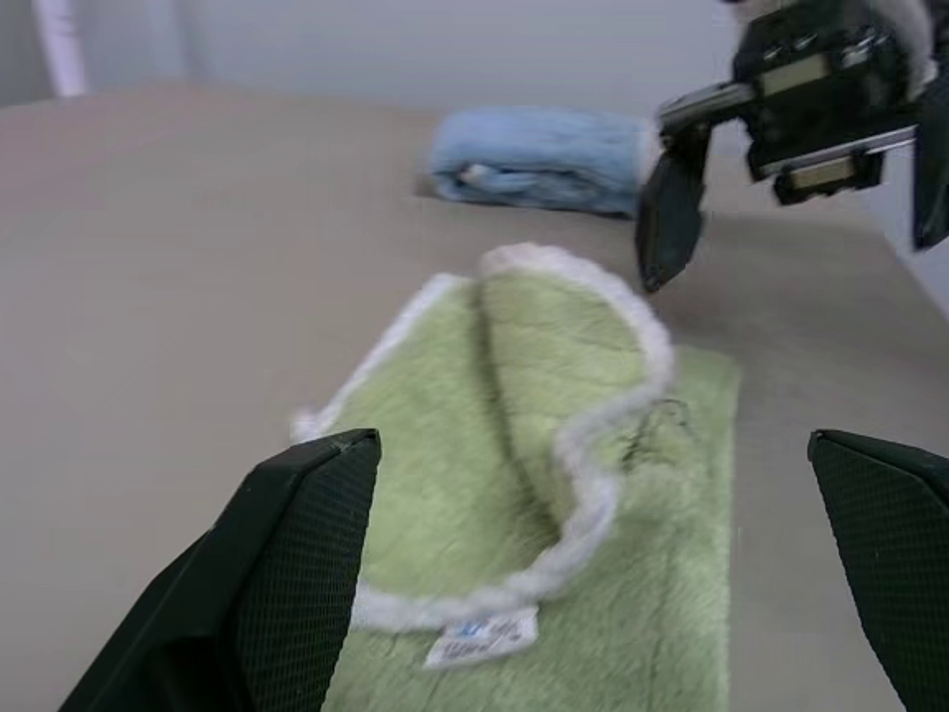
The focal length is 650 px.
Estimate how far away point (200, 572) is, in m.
0.063
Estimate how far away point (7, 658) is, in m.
0.148
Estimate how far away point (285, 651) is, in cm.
6.8
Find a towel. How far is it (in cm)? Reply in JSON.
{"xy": [544, 157], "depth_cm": 41.0}
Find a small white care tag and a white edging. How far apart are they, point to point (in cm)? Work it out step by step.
Small white care tag: at (496, 635), depth ≈ 15.3 cm
White edging: at (379, 610), depth ≈ 15.5 cm
Gap in the image plane ≈ 2.9 cm
Depth gap = 15.5 − 15.3 = 0.2 cm
Straight-line distance = √(gap in the image plane² + depth gap²) = √(2.9² + 0.2²) = 2.9 cm
